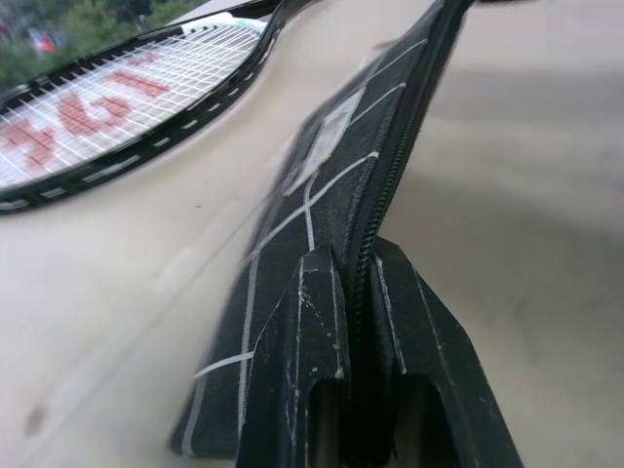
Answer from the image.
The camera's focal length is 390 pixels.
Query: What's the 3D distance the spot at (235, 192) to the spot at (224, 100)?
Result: 3.9 in
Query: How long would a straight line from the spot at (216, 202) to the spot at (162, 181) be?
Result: 2.1 in
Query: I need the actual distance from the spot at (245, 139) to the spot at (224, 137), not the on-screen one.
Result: 0.7 in
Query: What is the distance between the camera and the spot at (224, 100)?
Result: 11.8 in
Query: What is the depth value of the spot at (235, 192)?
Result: 9.5 in
